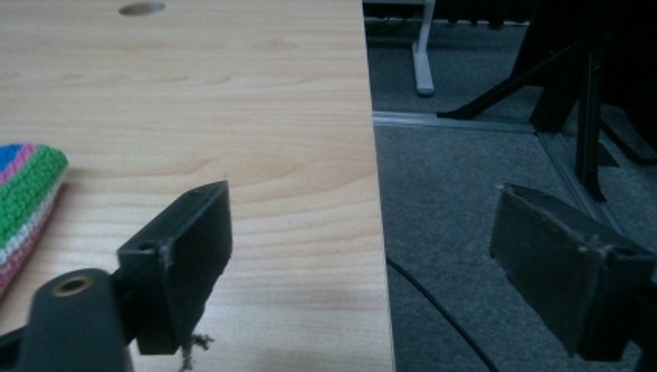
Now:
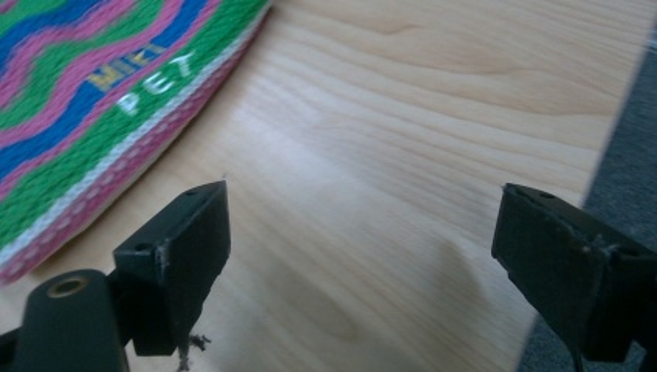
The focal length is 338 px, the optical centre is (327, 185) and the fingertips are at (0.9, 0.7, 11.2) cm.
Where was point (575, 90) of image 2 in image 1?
[345, 165]
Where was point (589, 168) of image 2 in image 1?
[377, 213]
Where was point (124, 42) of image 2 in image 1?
out of view
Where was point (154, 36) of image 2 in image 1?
out of view
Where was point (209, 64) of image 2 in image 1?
out of view
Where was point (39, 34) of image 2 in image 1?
out of view
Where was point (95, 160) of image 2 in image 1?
out of view
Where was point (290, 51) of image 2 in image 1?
[96, 217]
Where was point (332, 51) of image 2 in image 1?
[141, 203]
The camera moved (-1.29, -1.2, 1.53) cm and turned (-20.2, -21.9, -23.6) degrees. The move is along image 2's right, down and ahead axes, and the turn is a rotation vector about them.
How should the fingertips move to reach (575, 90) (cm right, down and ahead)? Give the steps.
In image 1: (345, 165)
Lens distortion: small
With the camera's turn undone = (345, 165) rotated by (20.2, 21.9, 23.6) degrees = (526, 72)
Parallax in x = 526 - 575 = -49 px
Pixels from centre = 526 - 327 = 199 px
Depth = (focal length × move right - pixels from centre × move ahead) / parallax = (338 × (-1.29) - 199 × 1.53) / (-49) = (-436.02 - 304.47) / (-49) = -740.49 / (-49) = 15.1 cm
Right of the camera = (x - centre x) × depth / focal length = (575 - 327) × 15.1 / 338 = 11.1 cm
Down from the camera = (y - centre y) × depth / focal length = (90 - 185) × 15.1 / 338 = -4.2 cm
From the fingertips = (right, down, depth) - fingertips = (11.1, -4.2, 15.1) - (0.9, 0.7, 11.2) = (10.2, -4.9, 3.9) cm
If I closed now, would that point be between the fingertips? no
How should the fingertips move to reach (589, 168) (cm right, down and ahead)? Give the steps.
In image 1: (377, 213)
Lens distortion: small
With the camera's turn undone = (377, 213) rotated by (20.2, 21.9, 23.6) degrees = (533, 140)
Parallax in x = 533 - 589 = -56 px
Pixels from centre = 533 - 327 = 206 px
Depth = (focal length × move right - pixels from centre × move ahead) / parallax = (338 × (-1.29) - 206 × 1.53) / (-56) = (-436.02 - 315.18) / (-56) = -751.2 / (-56) = 13.4 cm
Right of the camera = (x - centre x) × depth / focal length = (589 - 327) × 13.4 / 338 = 10.4 cm
Down from the camera = (y - centre y) × depth / focal length = (168 - 185) × 13.4 / 338 = -0.7 cm
From the fingertips = (right, down, depth) - fingertips = (10.4, -0.7, 13.4) - (0.9, 0.7, 11.2) = (9.5, -1.4, 2.2) cm
If I closed now, would that point be between the fingertips? no
